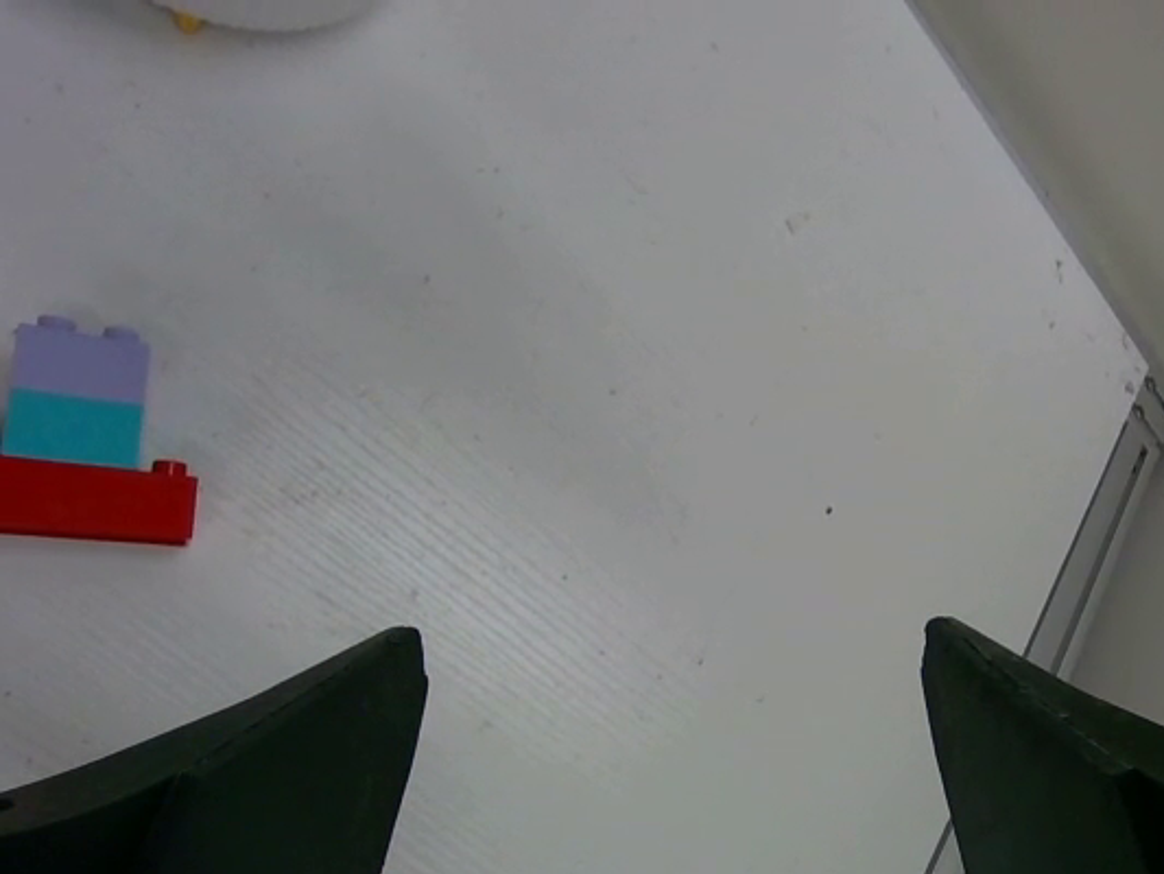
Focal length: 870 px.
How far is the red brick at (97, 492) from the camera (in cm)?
24.7
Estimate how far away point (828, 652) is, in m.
0.427
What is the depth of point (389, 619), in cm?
31.6
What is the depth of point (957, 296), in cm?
50.4
